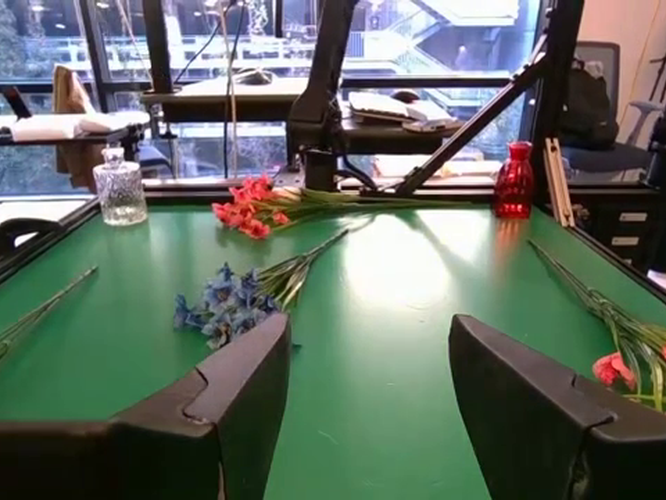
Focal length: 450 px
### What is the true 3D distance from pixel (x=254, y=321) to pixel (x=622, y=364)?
Approximately 306 mm

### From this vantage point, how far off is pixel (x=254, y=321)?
Approximately 416 mm

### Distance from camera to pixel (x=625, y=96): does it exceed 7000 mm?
Nope

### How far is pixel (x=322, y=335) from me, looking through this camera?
Approximately 412 mm

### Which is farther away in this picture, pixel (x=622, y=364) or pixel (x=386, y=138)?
Pixel (x=386, y=138)

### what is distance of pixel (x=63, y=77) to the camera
Approximately 2663 mm

